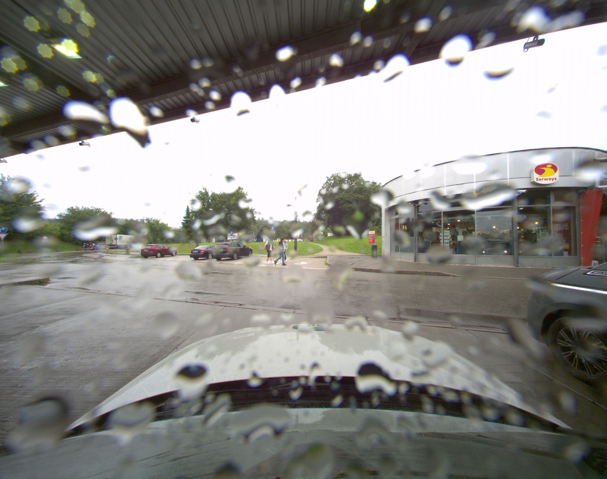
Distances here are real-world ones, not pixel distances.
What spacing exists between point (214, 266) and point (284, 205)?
951 centimetres

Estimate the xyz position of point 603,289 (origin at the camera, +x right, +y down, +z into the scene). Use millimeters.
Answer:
(2911, 503, 2237)

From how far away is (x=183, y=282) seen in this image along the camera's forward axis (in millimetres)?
8660

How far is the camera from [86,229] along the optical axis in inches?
2242

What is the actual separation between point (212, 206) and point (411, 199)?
4703 centimetres

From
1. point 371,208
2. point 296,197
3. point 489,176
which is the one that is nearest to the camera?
point 489,176

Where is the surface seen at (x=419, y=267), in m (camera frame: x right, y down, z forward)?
(5.18, 1.36, 10.56)

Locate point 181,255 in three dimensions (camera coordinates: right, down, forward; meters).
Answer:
(-17.71, 2.34, 31.94)

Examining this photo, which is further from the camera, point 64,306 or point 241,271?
point 241,271

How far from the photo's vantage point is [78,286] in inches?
321

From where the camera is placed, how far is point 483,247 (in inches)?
467

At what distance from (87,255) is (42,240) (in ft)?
26.8

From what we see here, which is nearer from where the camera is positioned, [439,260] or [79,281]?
[79,281]

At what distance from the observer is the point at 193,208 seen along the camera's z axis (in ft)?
175

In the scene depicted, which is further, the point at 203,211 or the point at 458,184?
the point at 203,211

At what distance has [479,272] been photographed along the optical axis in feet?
31.3

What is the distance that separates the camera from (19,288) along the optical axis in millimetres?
7791

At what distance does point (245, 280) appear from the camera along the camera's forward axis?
29.4 ft

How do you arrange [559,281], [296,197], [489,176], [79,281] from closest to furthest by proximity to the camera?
[559,281]
[79,281]
[489,176]
[296,197]

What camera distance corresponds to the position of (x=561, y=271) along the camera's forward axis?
2.65 meters

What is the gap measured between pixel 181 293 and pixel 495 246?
14.3m

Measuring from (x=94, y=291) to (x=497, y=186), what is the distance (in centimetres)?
1673

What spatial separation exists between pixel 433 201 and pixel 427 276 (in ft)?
22.1
